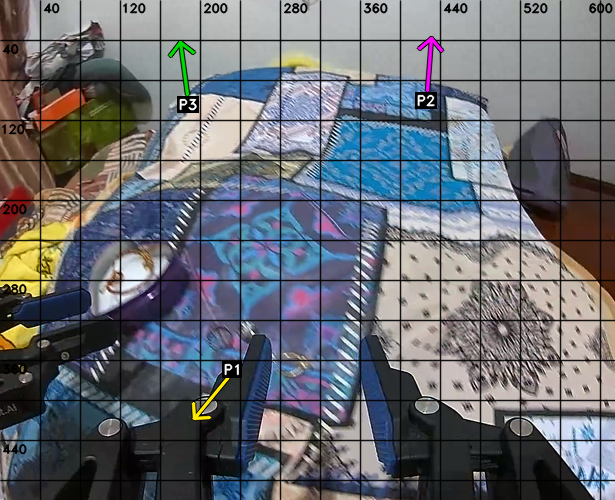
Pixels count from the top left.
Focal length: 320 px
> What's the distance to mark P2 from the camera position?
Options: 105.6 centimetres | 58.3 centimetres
105.6 centimetres
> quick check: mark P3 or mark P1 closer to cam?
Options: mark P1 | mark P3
mark P1
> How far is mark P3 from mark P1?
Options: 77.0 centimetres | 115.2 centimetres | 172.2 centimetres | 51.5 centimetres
172.2 centimetres
